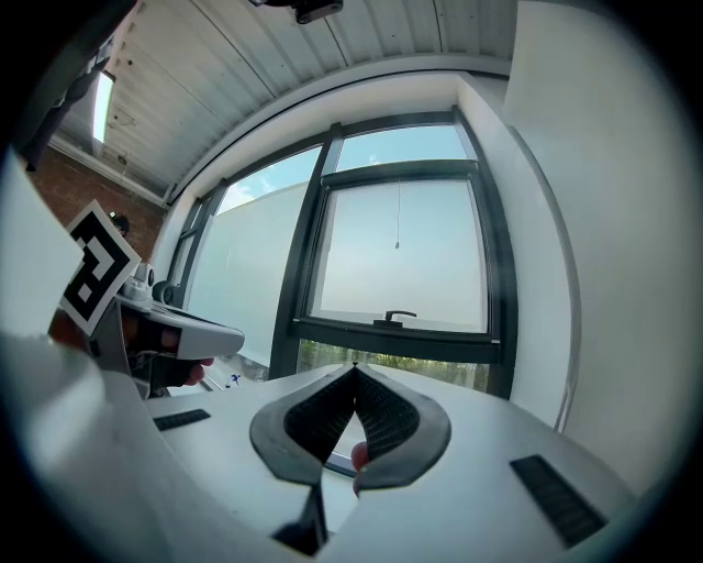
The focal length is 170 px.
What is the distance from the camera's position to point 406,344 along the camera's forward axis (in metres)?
0.569

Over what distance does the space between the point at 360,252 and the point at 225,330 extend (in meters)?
0.689

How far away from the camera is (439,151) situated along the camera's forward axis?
2.575 feet

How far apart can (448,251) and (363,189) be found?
1.940 ft

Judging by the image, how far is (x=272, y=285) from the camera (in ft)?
3.027

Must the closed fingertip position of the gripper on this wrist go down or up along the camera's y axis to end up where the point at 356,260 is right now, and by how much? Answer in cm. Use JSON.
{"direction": "up", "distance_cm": 16.1}

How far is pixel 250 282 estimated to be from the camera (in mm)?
1012

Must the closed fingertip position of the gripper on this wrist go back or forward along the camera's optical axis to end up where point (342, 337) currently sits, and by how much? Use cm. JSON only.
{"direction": "forward", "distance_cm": 55.0}

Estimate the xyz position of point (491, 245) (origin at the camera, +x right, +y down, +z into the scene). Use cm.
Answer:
(53.1, -14.2, 52.7)

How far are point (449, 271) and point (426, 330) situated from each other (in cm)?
27.3

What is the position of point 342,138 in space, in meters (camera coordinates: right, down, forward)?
(-0.097, -1.155, 1.080)

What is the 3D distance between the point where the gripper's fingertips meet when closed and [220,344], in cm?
16.4

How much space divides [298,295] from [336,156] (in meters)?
1.001

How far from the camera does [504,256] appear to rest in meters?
0.482

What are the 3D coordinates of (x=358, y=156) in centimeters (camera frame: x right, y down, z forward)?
(3.0, -86.6, 98.5)

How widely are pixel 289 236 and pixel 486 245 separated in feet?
3.341

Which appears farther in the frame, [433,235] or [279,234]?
[279,234]

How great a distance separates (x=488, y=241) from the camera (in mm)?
536

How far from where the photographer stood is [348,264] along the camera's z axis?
31.60 inches

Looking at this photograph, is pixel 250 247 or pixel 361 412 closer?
pixel 361 412

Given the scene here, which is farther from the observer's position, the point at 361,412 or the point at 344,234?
the point at 344,234

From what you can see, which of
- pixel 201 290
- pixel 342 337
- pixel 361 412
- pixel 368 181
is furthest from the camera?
pixel 201 290

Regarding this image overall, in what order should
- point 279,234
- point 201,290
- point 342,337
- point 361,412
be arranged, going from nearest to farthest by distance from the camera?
point 361,412 < point 342,337 < point 279,234 < point 201,290

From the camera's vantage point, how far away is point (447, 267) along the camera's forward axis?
2.132 ft

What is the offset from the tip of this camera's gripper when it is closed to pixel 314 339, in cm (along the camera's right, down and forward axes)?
(-16.6, 19.6, 58.8)

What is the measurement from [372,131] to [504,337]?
154.4 cm

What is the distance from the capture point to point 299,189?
1059 millimetres
